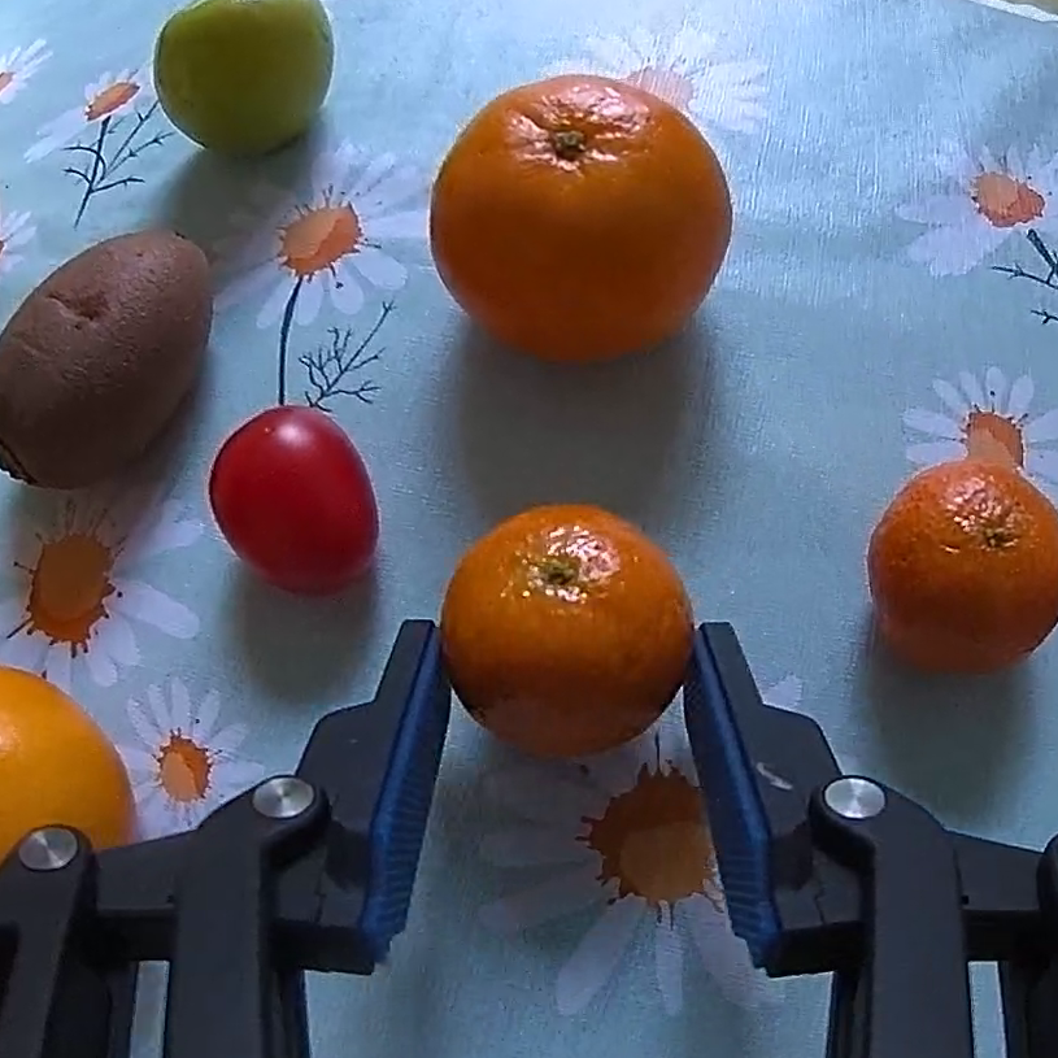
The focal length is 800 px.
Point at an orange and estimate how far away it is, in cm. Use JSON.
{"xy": [583, 201], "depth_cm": 13.0}
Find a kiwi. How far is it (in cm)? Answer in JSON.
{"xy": [92, 365], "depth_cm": 14.1}
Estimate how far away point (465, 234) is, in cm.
13.9
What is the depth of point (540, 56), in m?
0.21
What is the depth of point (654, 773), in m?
0.13
